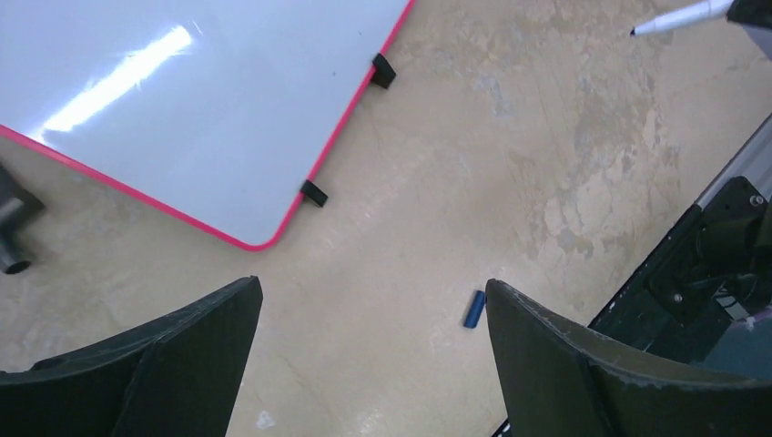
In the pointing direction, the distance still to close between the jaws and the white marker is 11.5 cm.
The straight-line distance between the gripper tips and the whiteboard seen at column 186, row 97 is 25.1 cm.
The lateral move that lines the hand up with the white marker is 14.2 cm right.
